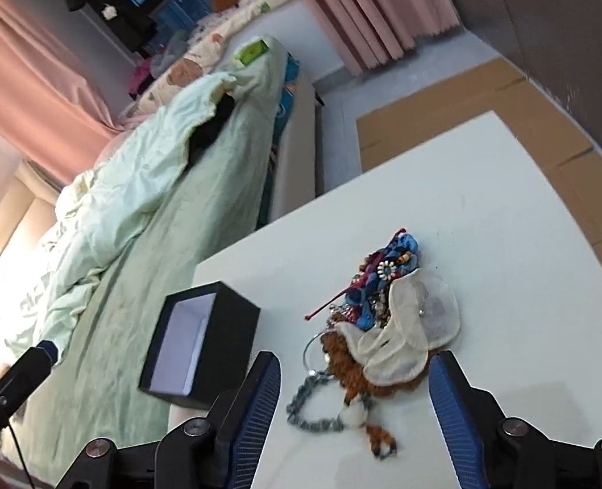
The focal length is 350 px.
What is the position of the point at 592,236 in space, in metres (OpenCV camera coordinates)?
(0.591, -0.031, 0.538)

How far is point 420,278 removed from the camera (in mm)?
232

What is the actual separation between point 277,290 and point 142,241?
1.718 ft

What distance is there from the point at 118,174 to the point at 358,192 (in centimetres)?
116.9

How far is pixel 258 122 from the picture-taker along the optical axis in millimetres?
913

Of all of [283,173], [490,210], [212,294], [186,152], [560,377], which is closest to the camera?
[560,377]

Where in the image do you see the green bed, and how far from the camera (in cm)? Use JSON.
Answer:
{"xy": [120, 244], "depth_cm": 81.8}

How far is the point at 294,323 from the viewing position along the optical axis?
31.6 cm

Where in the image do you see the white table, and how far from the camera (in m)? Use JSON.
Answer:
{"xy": [546, 244], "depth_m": 0.200}

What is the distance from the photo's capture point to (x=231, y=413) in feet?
0.271

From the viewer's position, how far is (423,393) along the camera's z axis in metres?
0.204

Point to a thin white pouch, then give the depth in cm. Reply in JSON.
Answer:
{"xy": [407, 335], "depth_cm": 20.7}

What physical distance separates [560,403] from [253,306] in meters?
0.285

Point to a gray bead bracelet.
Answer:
(310, 406)

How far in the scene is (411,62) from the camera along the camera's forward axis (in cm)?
143.9

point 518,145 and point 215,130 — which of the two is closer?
point 518,145

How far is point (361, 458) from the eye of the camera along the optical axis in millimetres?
202

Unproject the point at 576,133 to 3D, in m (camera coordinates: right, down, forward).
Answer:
(0.713, -0.320, 0.687)

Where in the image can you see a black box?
(199, 338)

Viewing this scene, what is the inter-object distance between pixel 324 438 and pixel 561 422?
164mm

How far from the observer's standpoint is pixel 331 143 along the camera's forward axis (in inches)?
55.13

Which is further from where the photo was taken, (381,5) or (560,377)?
(381,5)
